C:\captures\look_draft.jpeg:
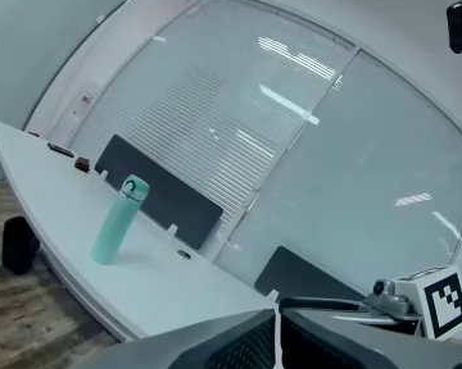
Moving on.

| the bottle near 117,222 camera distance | 45 cm |
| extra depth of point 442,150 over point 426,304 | 71 cm |
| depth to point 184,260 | 76 cm |
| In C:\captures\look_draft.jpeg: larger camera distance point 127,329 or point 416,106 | point 416,106 |
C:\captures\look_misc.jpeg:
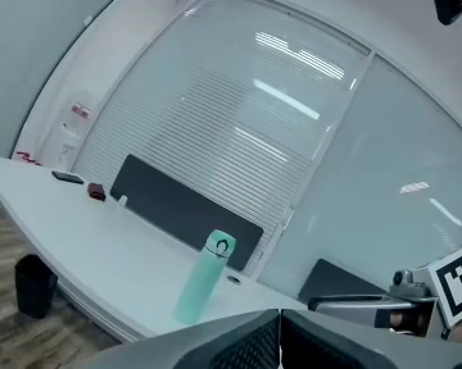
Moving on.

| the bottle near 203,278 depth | 39 cm |
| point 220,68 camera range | 109 cm |
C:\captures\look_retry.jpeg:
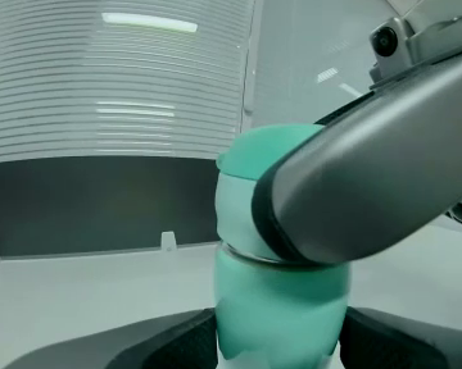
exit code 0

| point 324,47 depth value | 71 cm |
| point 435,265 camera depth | 32 cm |
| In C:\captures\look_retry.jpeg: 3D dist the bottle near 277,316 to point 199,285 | 35 cm |
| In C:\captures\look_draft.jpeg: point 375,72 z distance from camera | 99 cm |
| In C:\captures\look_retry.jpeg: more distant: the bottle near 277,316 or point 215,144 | point 215,144 |
